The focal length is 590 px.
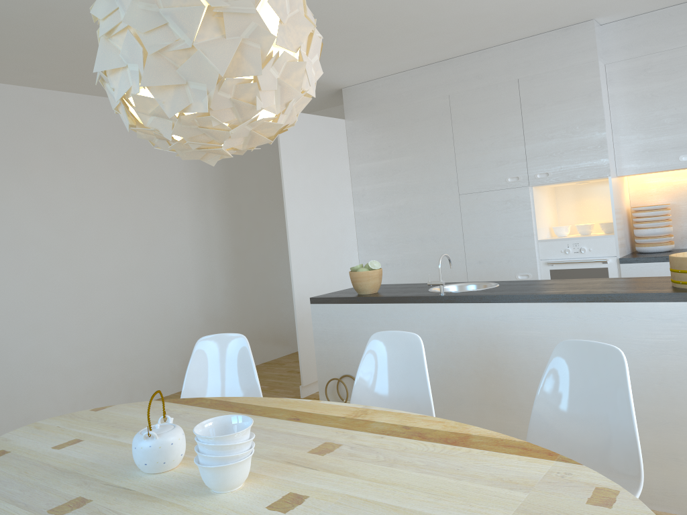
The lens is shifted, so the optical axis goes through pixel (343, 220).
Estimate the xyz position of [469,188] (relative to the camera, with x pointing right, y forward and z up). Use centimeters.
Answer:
(106, 496, 27)

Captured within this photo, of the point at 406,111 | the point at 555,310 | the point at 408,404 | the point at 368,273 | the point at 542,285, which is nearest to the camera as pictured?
the point at 408,404

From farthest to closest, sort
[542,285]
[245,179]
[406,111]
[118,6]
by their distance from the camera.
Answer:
[245,179]
[406,111]
[542,285]
[118,6]

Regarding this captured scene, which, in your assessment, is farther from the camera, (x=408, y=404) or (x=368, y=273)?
(x=368, y=273)

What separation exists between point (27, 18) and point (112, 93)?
2204mm

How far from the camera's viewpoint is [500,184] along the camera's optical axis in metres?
4.81

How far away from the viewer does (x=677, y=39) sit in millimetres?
4194

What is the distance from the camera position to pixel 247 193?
645 cm

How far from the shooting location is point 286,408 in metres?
2.15

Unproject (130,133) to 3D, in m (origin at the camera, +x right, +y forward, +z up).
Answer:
(-1.92, 5.35, 0.78)

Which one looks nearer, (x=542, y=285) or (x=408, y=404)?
(x=408, y=404)

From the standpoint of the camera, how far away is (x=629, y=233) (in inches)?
184

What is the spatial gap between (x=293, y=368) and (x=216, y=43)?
4992 millimetres

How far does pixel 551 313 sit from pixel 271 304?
421 cm

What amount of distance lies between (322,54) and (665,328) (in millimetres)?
3071

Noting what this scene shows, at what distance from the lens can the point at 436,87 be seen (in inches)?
201

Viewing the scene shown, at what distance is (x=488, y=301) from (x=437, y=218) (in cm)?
220

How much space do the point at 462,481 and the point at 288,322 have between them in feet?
18.0

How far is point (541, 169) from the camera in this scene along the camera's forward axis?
4607 millimetres

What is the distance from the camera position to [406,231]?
5.35 metres

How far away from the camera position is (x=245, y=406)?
223 centimetres

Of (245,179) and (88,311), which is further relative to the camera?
(245,179)

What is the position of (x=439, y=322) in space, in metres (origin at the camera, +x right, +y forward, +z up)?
(0.51, 3.17, -0.55)
